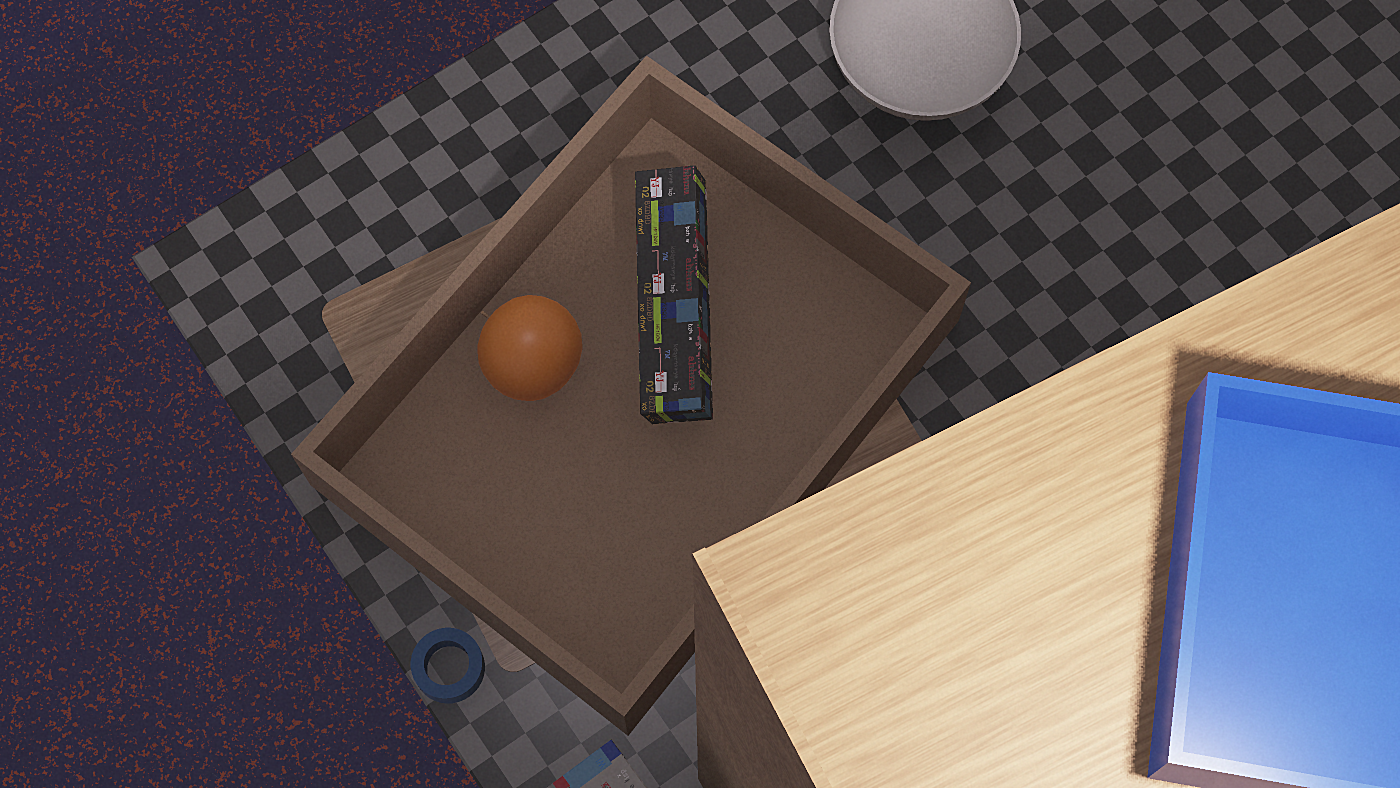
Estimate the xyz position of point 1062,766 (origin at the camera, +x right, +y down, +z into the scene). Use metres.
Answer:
(0.147, 0.151, 0.821)

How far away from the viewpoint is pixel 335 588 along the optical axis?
2.23 m

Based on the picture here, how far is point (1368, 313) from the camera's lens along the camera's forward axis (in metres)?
0.89

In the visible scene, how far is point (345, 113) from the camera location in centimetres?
242.9

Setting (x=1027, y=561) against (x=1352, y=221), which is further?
(x=1352, y=221)

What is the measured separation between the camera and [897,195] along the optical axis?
1573 mm

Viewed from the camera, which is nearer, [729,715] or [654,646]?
[729,715]

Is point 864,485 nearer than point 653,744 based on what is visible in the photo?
Yes

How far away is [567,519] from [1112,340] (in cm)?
43.1

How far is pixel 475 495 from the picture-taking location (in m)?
1.49

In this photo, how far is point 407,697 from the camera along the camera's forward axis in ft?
7.20

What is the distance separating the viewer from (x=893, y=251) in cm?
148.6

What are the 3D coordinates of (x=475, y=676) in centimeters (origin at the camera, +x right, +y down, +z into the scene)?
(-15.8, 19.9, 142.9)

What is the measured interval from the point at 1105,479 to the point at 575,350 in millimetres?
667

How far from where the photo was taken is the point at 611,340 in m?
1.53

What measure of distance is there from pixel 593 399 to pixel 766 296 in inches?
6.06

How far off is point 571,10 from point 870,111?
0.833 ft
